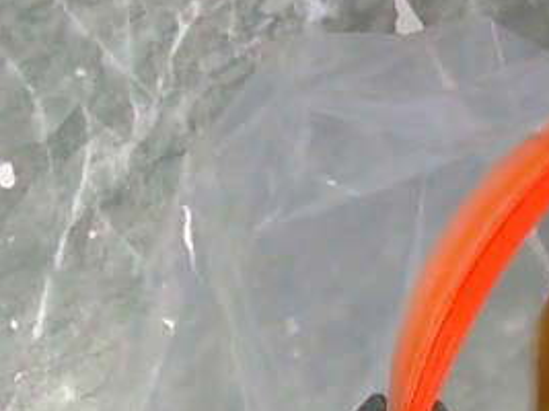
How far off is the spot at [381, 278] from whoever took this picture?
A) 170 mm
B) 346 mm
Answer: B
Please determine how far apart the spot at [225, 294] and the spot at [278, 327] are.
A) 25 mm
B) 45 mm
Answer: A
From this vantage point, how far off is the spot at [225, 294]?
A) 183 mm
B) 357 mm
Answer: B
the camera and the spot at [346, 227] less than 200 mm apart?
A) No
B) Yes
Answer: A
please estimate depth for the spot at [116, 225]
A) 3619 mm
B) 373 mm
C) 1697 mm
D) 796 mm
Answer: B
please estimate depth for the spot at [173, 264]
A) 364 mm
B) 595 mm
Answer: A
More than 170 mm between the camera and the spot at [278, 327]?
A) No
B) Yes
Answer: B
